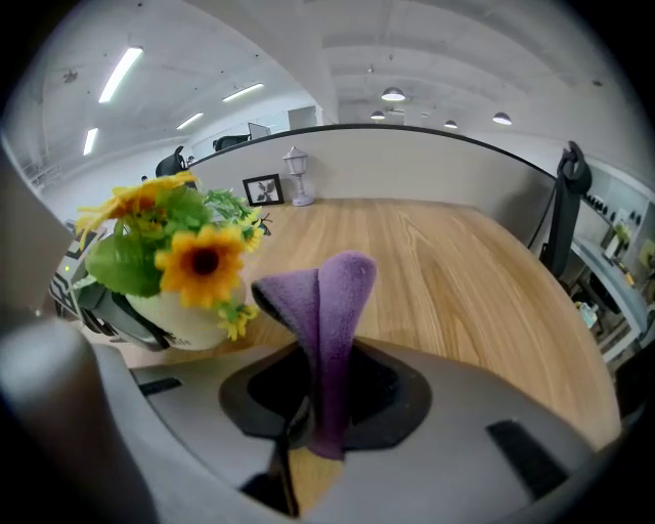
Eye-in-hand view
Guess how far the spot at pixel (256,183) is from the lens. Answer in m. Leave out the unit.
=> 0.523
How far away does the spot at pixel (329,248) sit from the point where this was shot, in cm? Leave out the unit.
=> 29.8
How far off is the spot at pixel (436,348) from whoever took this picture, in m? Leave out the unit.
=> 0.133
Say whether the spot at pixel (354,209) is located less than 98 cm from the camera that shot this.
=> yep
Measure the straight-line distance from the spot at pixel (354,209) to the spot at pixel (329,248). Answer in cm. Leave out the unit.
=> 21.7
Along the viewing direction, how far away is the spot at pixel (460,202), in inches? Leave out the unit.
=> 18.5
